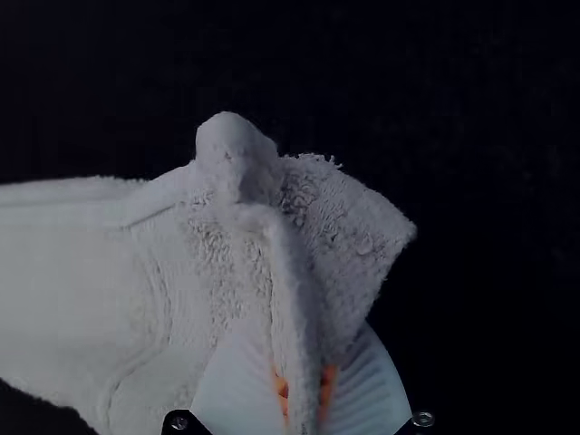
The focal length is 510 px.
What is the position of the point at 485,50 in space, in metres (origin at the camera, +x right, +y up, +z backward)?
(0.058, 0.054, -0.135)

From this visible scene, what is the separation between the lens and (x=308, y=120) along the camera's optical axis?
162 millimetres

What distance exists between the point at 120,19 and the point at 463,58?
0.596 feet

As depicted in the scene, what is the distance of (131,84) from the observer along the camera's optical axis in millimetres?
213

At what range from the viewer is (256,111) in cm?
17.3

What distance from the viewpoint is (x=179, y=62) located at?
0.651 feet

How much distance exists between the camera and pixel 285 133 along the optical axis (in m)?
0.17

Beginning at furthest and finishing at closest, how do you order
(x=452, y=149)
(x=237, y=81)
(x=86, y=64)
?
(x=86, y=64) > (x=237, y=81) > (x=452, y=149)

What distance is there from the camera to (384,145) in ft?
0.48

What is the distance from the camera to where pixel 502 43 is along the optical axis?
13.3 cm

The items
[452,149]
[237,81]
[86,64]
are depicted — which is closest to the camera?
[452,149]

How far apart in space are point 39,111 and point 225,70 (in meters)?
0.15

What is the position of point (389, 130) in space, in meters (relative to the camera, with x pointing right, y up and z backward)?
(0.028, 0.029, -0.148)

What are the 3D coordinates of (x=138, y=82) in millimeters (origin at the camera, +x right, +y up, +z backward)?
(-72, 66, -211)

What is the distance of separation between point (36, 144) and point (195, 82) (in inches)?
4.99

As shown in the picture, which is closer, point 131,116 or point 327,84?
point 327,84

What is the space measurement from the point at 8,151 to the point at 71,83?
7.6cm

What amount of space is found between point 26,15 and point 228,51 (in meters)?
0.25

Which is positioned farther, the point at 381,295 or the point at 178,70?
the point at 178,70

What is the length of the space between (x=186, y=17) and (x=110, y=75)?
52 mm

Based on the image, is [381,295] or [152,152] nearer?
[381,295]

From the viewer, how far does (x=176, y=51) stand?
7.92 inches

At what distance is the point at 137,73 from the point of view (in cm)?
21.2
